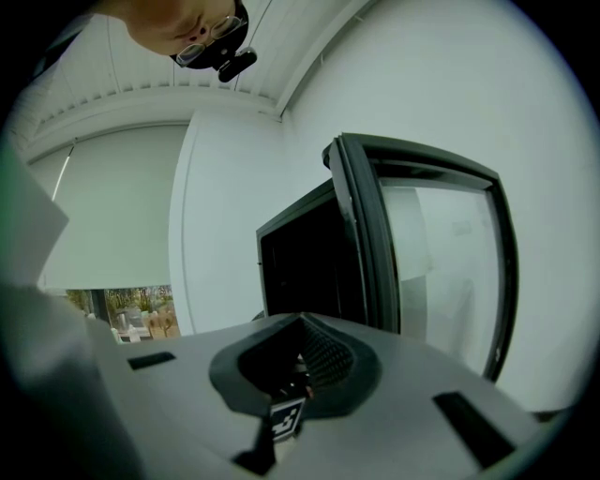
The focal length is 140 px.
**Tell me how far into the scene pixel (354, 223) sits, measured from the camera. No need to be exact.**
11 cm

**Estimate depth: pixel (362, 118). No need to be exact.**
67 cm

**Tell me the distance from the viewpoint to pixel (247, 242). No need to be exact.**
104 cm

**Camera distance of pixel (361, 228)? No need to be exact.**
11 cm

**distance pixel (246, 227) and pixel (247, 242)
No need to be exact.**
12 cm

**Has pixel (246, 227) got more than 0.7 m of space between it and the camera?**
yes

